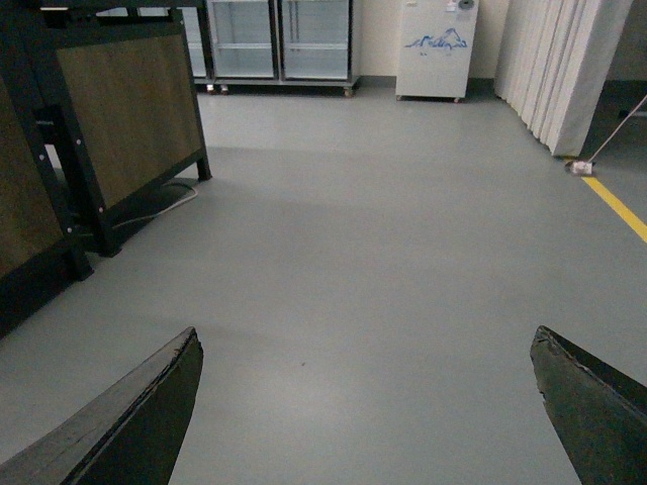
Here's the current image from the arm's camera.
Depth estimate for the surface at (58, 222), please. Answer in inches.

The depth is 40.7 inches.

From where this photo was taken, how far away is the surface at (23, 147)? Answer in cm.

Somewhere near 91.9 centimetres.

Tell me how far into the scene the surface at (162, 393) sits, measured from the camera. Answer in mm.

It's 79 millimetres away.

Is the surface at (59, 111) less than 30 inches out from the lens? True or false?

False.

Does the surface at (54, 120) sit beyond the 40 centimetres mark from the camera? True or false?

True.

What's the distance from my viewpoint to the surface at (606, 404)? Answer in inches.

Approximately 2.9 inches.

